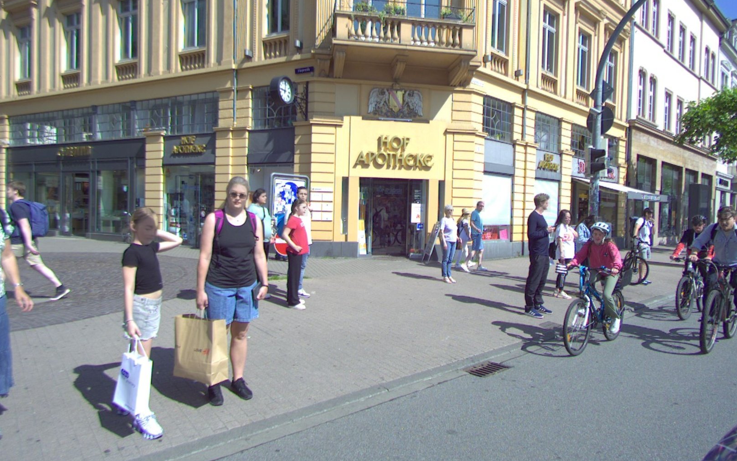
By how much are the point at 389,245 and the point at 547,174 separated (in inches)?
252

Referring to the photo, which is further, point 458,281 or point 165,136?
point 165,136

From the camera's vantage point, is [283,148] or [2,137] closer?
[283,148]

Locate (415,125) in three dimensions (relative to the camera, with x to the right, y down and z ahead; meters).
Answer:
(1.39, -2.96, 13.33)

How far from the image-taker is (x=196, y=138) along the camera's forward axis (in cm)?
1513

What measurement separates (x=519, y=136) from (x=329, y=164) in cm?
695

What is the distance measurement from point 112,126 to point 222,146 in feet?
19.3

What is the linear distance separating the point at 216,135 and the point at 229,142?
536 millimetres

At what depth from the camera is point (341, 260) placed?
1246 cm

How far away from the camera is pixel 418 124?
13.3 meters

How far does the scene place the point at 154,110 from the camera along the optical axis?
16.2 meters

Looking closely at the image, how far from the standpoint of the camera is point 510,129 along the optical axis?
15632 millimetres

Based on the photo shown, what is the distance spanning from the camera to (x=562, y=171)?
17520 millimetres

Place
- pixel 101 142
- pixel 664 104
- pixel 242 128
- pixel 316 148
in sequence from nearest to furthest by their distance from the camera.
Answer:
pixel 316 148, pixel 242 128, pixel 101 142, pixel 664 104

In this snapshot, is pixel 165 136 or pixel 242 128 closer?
pixel 242 128

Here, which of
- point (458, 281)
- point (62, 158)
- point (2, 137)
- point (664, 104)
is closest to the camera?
point (458, 281)

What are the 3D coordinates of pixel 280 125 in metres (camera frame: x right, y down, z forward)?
(-3.05, -3.50, 15.65)

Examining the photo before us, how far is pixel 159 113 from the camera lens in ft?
56.0

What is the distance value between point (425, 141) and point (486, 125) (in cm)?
252

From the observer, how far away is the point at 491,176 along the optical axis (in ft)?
48.3

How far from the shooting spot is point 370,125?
13.2 meters

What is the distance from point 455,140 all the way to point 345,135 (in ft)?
10.8

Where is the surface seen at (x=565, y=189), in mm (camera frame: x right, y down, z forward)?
(7669, -1546, 17678)
